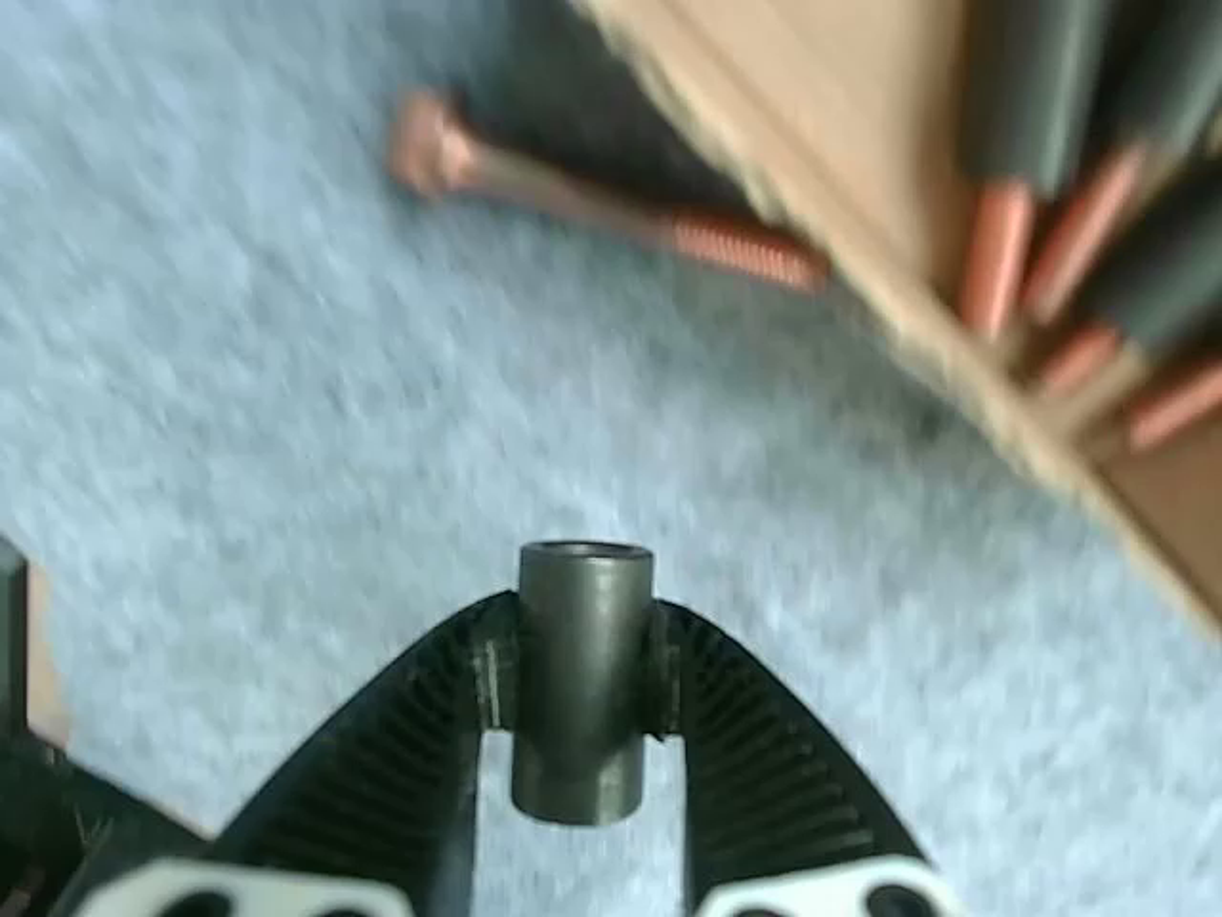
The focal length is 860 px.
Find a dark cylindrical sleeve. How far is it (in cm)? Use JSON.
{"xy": [1033, 48], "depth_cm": 11.9}
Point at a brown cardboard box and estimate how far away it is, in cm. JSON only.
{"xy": [821, 100], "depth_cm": 13.6}
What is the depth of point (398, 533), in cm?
18.3
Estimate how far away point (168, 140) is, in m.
0.145
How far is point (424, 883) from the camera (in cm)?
7.6
